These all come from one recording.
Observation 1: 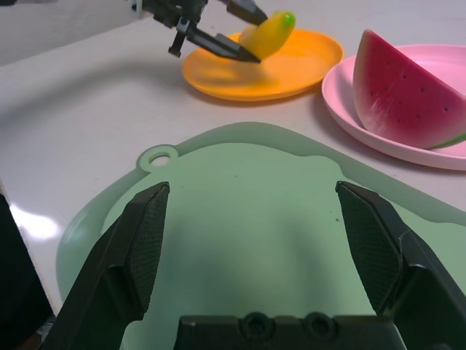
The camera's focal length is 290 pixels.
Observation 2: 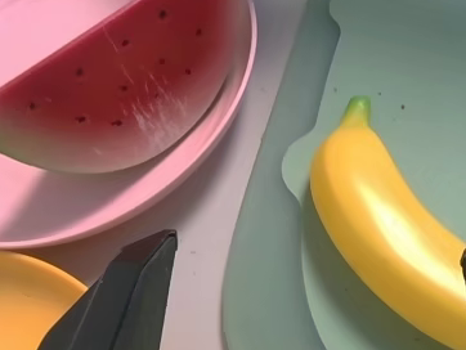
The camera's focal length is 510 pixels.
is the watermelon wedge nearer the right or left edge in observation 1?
right
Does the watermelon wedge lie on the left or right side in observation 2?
left
